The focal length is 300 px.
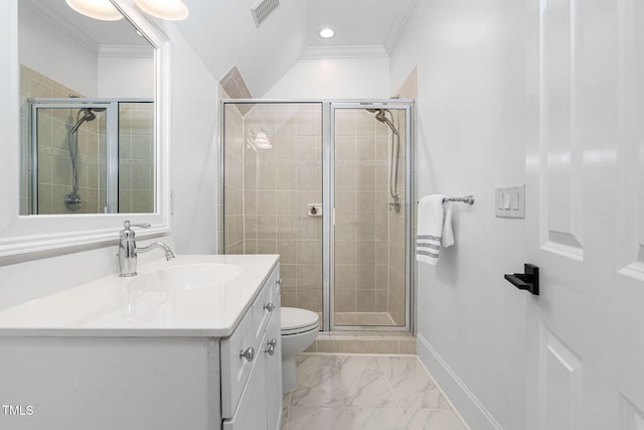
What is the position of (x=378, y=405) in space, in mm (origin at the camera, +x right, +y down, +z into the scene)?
(303, 1012, 1611)

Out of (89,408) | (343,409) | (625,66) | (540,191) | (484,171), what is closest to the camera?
(625,66)

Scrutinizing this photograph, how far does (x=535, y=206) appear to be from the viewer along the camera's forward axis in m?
0.68

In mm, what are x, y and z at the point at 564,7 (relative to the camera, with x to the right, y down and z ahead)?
(452, -387, 566)

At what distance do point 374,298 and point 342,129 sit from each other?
1.37 metres

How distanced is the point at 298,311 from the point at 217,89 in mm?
1601

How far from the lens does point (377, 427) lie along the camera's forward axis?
4.76 feet

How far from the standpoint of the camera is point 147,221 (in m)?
1.27

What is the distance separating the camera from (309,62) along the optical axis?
9.66 ft

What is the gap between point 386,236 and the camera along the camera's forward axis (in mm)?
2447

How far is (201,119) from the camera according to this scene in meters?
1.83

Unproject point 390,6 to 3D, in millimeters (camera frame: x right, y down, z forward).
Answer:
(527, -1592, 2314)

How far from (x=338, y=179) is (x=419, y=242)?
899 millimetres

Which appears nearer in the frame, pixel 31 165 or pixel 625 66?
pixel 625 66

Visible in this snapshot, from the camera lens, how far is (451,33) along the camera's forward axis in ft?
5.18

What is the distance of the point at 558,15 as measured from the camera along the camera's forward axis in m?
0.58

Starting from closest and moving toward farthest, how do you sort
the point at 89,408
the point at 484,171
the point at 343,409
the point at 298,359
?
the point at 89,408
the point at 484,171
the point at 343,409
the point at 298,359

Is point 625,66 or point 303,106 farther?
point 303,106

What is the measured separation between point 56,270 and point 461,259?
62.6 inches

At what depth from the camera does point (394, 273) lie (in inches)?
94.8

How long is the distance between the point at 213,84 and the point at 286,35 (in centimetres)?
81

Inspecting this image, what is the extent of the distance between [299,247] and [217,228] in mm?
650

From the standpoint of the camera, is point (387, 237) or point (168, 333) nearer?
point (168, 333)
